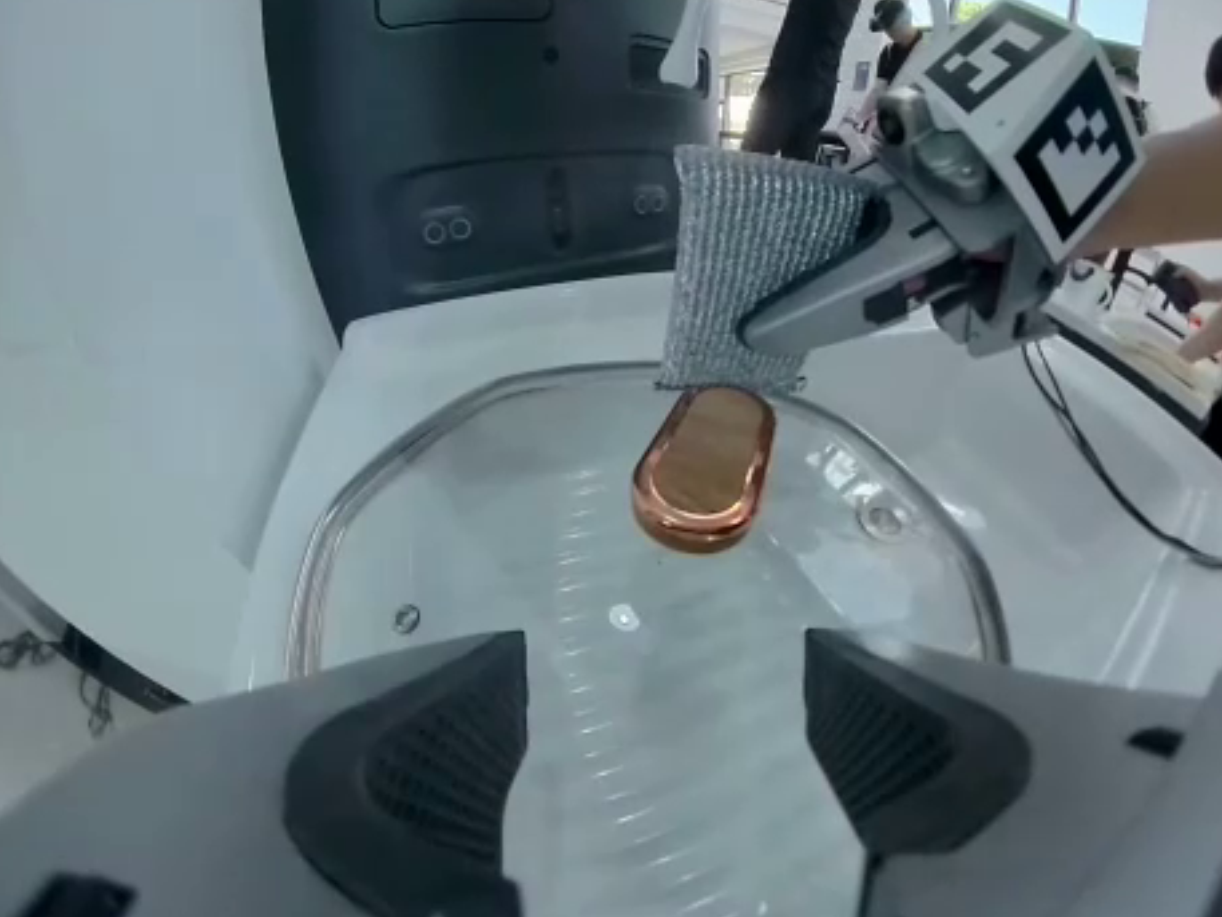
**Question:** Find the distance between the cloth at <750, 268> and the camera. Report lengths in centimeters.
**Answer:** 17.7 cm

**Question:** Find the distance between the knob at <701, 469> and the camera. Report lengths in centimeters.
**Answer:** 11.8 cm

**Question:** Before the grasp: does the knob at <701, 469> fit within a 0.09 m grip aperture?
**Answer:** yes

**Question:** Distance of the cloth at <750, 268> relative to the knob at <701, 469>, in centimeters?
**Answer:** 10.8 cm

